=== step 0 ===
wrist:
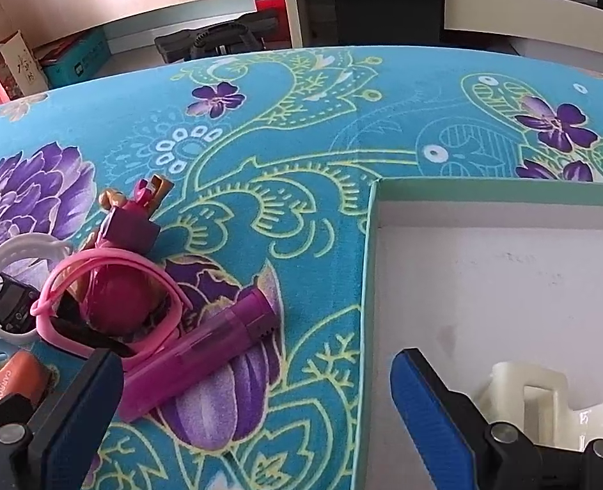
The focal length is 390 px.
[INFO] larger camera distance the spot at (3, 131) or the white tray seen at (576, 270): spot at (3, 131)
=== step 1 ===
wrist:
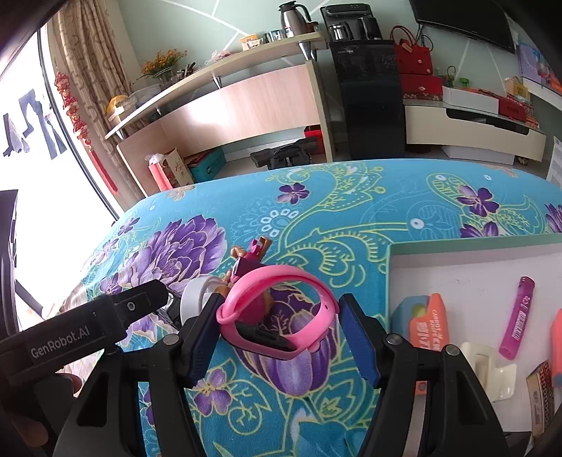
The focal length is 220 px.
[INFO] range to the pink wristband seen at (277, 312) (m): 0.18
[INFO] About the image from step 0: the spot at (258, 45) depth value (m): 0.99
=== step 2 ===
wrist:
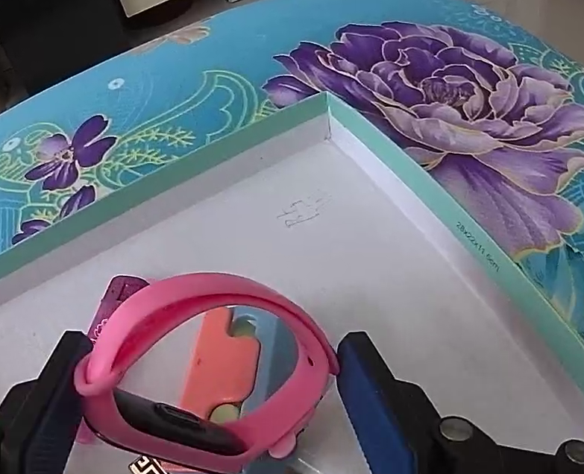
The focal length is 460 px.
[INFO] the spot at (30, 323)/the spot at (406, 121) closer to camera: spot at (30, 323)
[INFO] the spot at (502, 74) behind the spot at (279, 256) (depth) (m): 0.06
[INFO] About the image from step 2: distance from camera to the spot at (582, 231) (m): 0.19
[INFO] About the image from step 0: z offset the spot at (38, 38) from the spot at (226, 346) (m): 1.03
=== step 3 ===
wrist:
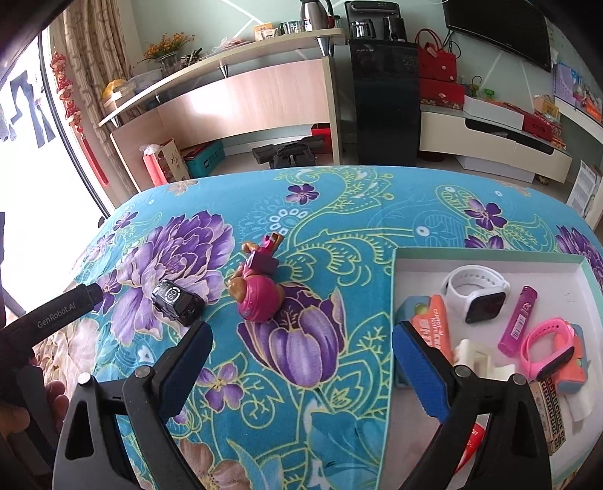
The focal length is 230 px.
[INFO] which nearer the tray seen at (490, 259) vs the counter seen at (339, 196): tray
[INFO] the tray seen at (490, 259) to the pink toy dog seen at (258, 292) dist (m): 0.21
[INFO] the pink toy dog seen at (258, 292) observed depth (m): 0.17
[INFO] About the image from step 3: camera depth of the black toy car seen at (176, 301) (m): 0.19
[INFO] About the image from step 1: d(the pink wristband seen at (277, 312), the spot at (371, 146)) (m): 1.14
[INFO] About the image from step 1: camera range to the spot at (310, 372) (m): 0.13
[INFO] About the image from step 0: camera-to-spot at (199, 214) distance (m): 0.21
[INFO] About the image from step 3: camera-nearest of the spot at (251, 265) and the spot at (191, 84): spot at (251, 265)
